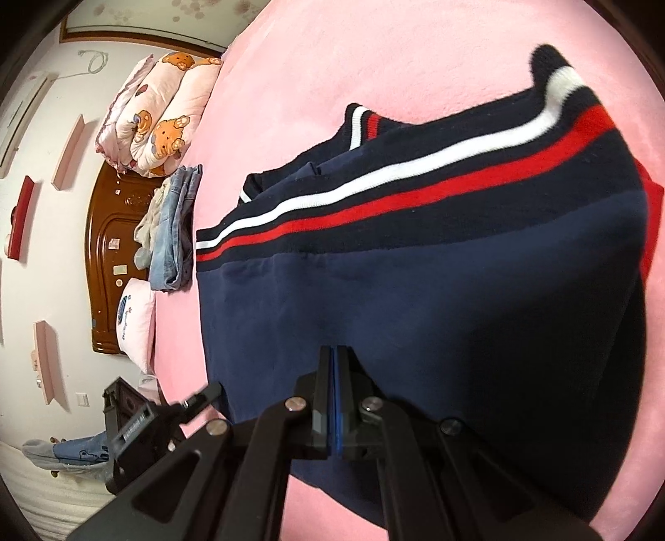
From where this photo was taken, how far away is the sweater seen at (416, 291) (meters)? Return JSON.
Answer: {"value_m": 0.093}
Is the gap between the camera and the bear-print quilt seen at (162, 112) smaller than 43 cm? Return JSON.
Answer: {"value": false}
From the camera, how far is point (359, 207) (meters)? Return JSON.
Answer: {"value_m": 0.110}
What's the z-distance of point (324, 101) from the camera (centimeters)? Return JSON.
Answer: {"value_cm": 14.6}
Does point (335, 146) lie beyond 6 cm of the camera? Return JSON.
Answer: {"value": true}
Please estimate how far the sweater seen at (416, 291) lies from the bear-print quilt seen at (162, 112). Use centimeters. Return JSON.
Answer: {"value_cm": 135.5}
